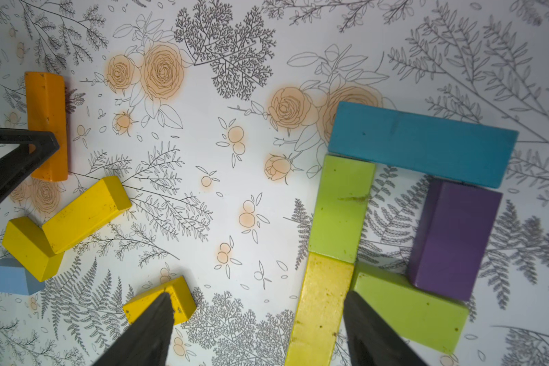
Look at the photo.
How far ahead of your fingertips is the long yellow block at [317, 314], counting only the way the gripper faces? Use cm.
Something like 3.6 centimetres.

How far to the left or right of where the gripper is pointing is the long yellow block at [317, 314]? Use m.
Around 0.041 metres right.

